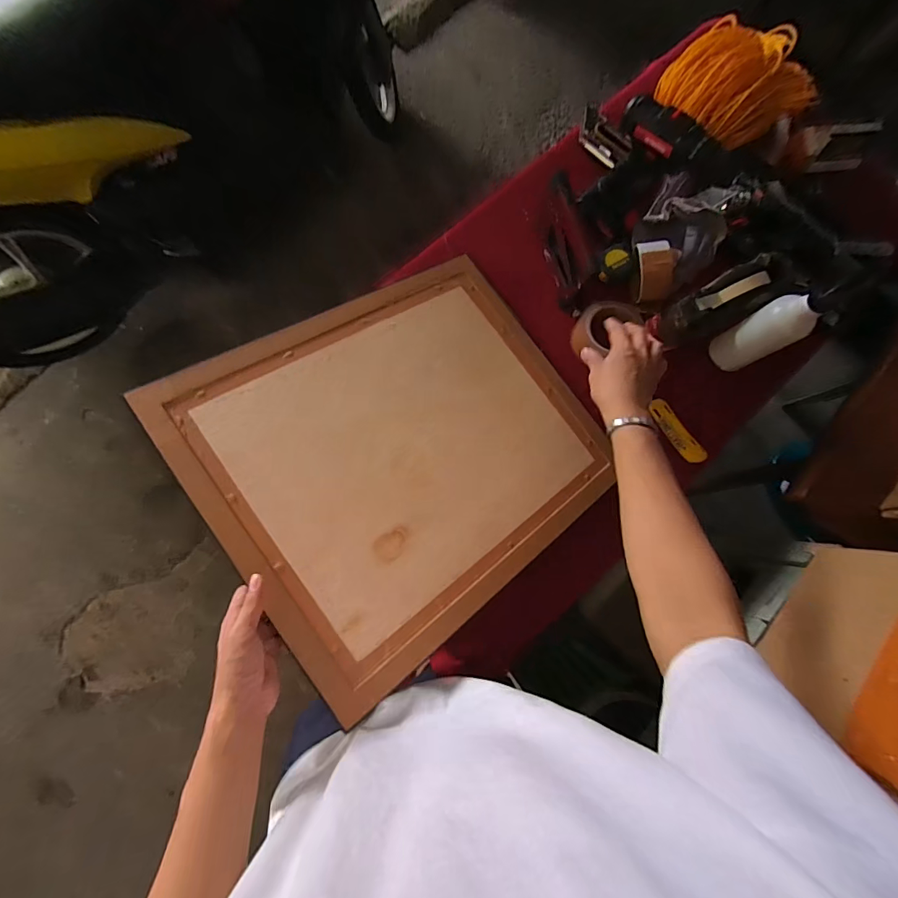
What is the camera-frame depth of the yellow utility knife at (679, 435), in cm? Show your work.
Opposite edges: (651, 401), (701, 463)
Real size across the view ≈ 13.3 cm
Apparent size = √((701 − 651)² + (463 − 401)²) = 80 px
Focal length ≈ 420 px
Depth = focal length × real size ÷ apparent size = 420 × 13.3 ÷ 80 = 69.8 cm
